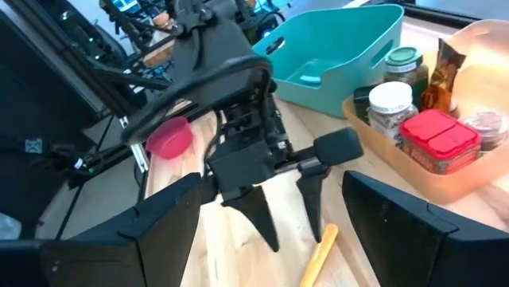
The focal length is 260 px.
[request] Compared with the right side of the image, does the left side show more or less of the red-lidded container at (441, 140)?
[reply] less
[request] If this photo were flipped vertically, would the green-lidded jar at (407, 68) appear on the left or right side of the gripper?
[reply] right
[request] Going to the green-lidded jar and then back again, does the gripper move rightward first, in the camera's view?
[reply] yes
